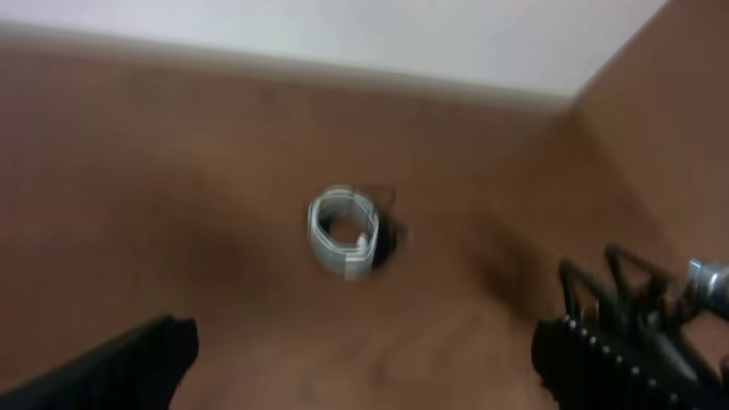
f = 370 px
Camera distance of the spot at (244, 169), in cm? Approx. 54.5 centimetres
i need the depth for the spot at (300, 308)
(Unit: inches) Approx. 18.4 inches
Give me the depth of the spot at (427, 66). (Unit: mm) Approx. 806 millimetres
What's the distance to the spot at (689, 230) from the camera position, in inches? Approx. 32.8 inches
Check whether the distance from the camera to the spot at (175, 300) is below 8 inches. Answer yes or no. No
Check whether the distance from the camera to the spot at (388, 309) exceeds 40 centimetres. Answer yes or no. Yes
